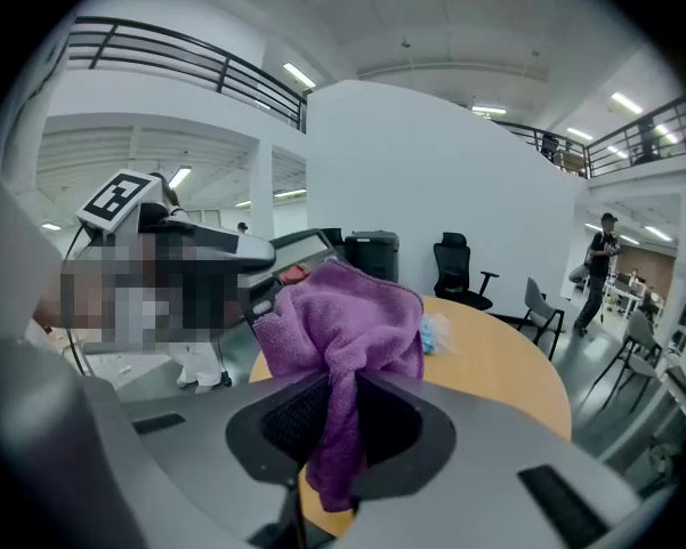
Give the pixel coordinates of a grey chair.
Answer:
(541, 308)

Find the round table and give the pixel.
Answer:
(500, 372)

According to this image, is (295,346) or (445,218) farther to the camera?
(445,218)

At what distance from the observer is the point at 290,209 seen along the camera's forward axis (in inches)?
201.74

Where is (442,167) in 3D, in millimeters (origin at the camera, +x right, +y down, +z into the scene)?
(1190, -1313, 1732)

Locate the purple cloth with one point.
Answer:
(344,321)

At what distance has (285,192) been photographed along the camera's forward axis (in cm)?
443.7

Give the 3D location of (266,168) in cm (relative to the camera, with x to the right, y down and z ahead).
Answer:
(-98.6, -138.2, 194.3)

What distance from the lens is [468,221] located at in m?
1.761

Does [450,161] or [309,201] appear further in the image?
[309,201]

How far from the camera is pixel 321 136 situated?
2.291 meters

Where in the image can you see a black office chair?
[453,269]

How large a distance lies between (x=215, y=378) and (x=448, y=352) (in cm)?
152.1

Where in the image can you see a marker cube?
(124, 196)

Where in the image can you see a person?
(602, 257)

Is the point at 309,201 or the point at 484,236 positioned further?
the point at 309,201

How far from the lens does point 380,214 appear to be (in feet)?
7.265

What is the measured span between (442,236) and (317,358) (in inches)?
90.10

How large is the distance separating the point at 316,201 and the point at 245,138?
1.335m

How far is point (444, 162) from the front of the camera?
1.704m

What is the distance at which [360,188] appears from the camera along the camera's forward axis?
2251 millimetres

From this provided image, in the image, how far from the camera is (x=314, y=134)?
233.2 centimetres

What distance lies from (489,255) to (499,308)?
2.488 ft
